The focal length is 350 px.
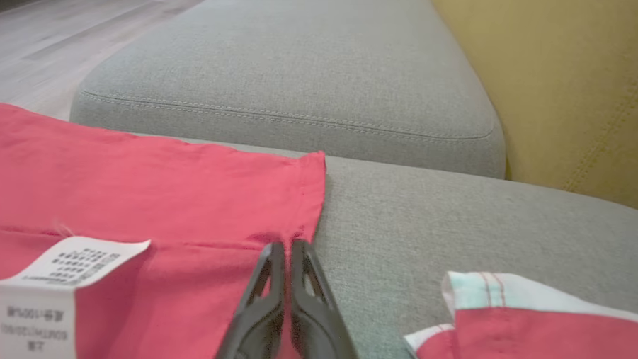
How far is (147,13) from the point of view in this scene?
2106 mm

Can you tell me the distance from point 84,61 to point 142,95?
1322 millimetres

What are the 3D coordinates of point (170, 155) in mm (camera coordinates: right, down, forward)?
(-99, -16, 228)

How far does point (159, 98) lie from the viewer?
0.41 m

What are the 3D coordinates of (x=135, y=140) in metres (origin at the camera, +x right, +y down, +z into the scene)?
(-0.129, -0.028, 0.238)

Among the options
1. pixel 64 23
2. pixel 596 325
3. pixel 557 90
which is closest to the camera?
pixel 596 325

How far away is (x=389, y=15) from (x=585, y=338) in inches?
26.33

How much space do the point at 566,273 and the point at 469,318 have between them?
104mm

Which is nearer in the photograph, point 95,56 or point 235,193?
point 235,193

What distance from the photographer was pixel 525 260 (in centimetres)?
19.1

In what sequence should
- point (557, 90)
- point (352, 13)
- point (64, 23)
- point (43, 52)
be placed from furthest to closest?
point (64, 23) → point (43, 52) → point (352, 13) → point (557, 90)

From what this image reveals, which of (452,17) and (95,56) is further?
(95,56)

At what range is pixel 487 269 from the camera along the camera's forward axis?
17.9 cm

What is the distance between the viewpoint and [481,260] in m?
0.18

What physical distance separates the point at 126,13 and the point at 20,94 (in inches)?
47.29

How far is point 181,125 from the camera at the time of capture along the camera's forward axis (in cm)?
40.0

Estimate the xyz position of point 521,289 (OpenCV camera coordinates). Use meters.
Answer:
(0.072, 0.040, 0.127)

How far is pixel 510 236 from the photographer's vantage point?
20.8cm

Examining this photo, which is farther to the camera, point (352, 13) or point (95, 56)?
point (95, 56)

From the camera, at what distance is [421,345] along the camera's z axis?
123 mm

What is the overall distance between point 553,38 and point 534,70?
1.46 inches

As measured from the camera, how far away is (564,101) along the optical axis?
38.2cm

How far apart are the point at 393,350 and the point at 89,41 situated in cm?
200.3
